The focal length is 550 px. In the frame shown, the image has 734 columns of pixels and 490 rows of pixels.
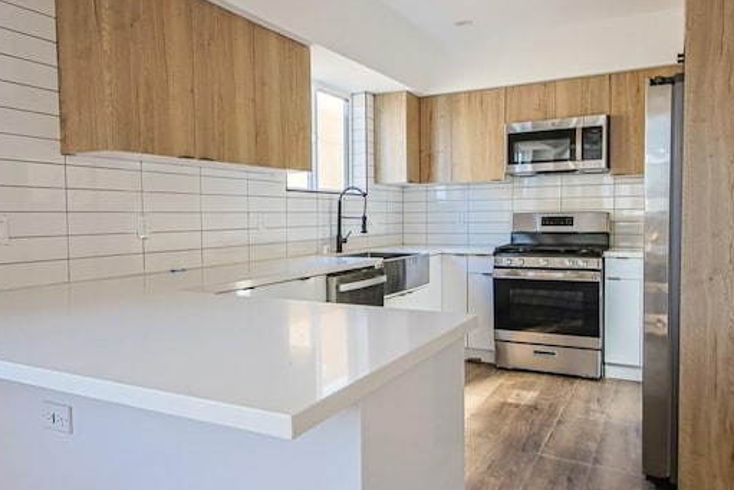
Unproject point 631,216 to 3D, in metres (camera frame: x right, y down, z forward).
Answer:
(1.95, -0.21, 4.14)

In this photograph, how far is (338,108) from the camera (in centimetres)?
431

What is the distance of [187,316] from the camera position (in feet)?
4.51

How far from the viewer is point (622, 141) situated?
151 inches

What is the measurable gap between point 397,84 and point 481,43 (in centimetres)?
78

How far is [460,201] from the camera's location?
15.5 feet

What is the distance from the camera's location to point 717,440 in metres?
2.15

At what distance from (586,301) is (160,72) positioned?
9.76ft

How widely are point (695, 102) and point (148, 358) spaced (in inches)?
83.6

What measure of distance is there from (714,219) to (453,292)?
2246mm

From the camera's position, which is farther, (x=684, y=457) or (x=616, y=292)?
(x=616, y=292)

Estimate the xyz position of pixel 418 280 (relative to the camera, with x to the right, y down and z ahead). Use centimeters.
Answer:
(36, 25, 388)

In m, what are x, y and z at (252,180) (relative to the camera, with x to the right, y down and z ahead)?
(-0.66, -0.37, 3.11)

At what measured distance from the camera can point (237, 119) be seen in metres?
2.56

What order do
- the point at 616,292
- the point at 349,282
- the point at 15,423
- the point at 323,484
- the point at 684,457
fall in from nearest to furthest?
the point at 323,484 → the point at 15,423 → the point at 684,457 → the point at 349,282 → the point at 616,292

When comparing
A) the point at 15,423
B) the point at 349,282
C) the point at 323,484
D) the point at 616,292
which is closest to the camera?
the point at 323,484

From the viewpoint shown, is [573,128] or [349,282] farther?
[573,128]

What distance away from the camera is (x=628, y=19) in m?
3.75

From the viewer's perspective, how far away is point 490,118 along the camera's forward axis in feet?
14.0

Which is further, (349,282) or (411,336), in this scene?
(349,282)

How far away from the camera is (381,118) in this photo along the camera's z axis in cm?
440

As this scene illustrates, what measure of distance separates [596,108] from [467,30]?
41.9 inches

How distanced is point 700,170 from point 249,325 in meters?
1.81
